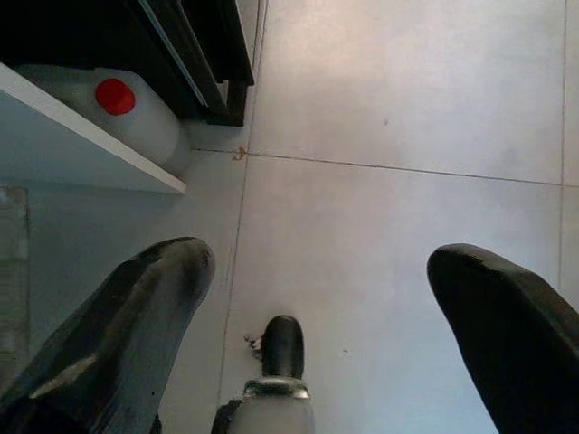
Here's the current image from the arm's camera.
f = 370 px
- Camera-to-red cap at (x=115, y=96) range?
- The camera is 0.454 m from the red cap at (x=115, y=96).
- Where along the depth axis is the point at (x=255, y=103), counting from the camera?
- That's 0.696 m.
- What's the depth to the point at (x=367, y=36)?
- Close to 0.710 m.
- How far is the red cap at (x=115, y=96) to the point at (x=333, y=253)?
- Approximately 0.426 m.
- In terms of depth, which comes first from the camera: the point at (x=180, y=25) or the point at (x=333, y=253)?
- Looks like the point at (x=180, y=25).
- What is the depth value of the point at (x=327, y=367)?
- The point at (x=327, y=367) sits about 0.650 m away.
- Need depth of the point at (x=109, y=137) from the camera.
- That's 0.405 m.
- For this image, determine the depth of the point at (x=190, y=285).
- The camera is 0.097 m from the point at (x=190, y=285).
